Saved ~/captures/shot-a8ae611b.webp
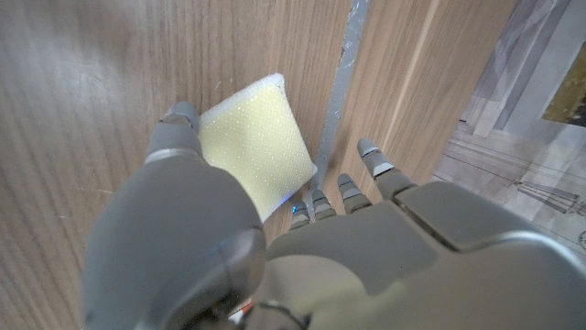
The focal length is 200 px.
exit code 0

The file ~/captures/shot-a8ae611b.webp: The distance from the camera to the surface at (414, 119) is 27 cm.
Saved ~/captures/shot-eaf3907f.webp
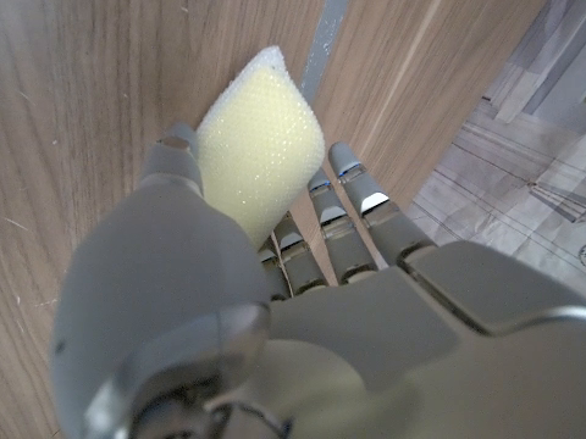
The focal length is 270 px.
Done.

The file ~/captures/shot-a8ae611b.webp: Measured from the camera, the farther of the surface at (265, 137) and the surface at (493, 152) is the surface at (493, 152).
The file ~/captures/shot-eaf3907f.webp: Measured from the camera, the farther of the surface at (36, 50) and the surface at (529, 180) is the surface at (529, 180).
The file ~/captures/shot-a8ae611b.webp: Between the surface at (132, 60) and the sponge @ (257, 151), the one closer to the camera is the surface at (132, 60).
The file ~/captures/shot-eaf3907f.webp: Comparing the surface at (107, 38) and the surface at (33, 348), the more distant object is the surface at (33, 348).
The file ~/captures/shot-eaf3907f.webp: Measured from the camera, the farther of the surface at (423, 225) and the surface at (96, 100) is the surface at (423, 225).
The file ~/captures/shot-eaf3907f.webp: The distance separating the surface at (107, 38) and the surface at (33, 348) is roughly 23 cm.
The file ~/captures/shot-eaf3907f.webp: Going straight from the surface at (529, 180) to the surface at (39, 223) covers 45 cm.
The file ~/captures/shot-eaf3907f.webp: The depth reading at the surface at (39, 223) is 15 cm.
